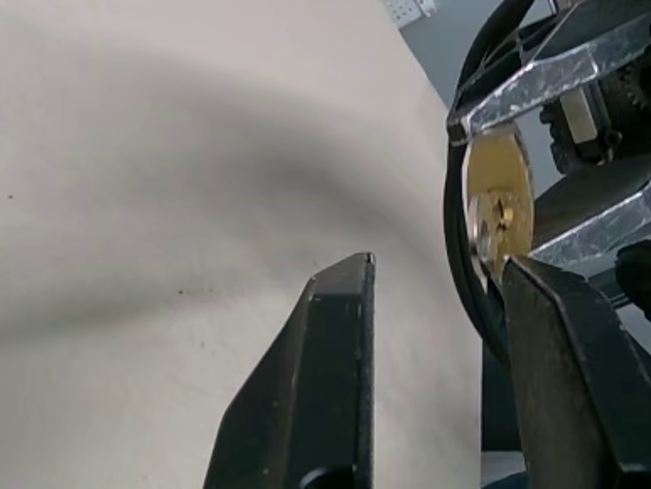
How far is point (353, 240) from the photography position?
32.4 cm

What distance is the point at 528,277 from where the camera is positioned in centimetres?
8.8

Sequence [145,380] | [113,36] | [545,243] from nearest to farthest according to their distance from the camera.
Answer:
[545,243], [145,380], [113,36]

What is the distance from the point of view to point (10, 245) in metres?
0.17

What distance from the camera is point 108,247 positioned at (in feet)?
0.62

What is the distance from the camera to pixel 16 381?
15.1cm

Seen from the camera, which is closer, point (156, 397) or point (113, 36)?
point (156, 397)

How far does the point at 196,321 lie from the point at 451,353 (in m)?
0.20

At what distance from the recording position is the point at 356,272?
0.09 m

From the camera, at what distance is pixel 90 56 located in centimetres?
22.2

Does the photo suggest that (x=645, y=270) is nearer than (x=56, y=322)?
No

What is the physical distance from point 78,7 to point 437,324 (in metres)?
0.24

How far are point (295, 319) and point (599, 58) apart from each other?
88 mm

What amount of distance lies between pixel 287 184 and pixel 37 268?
0.14 meters

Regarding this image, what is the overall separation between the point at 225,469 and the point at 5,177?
5.25 inches

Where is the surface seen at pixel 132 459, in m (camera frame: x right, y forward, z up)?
(-0.047, 0.166, -0.052)

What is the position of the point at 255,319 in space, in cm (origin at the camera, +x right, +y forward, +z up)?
(-2.4, 23.1, -2.6)

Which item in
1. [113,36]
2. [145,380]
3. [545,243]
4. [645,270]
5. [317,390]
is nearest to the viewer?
[317,390]

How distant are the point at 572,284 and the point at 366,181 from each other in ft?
0.97

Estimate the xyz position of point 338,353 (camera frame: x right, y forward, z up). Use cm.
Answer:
(0.1, 7.3, -1.2)

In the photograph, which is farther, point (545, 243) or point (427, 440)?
point (427, 440)

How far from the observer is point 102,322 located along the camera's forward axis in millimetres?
177

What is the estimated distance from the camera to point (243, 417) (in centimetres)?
7.0
